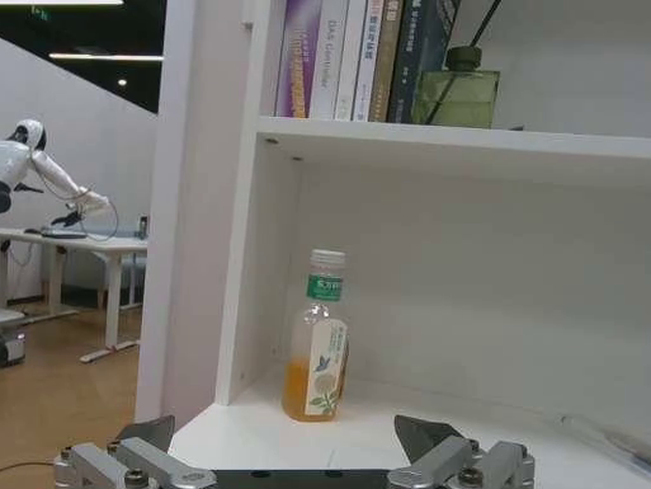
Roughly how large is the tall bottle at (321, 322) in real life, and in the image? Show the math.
Physical span ≈ 20.1 cm
Edge pixels: (308, 420), (332, 252)
Apparent span = √((332 − 308)² + (420 − 252)²) = 170 px
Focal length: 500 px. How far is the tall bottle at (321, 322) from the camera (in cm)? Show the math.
Distance = focal length × physical span / apparent span = 500 × 20.1 / 170 = 59.1 cm
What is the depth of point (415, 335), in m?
0.773
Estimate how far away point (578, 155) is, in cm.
48.3
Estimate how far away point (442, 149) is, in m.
0.532
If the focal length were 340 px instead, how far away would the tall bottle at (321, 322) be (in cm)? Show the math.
Distance = focal length × physical span / apparent span = 340 × 20.1 / 170 = 40.2 cm
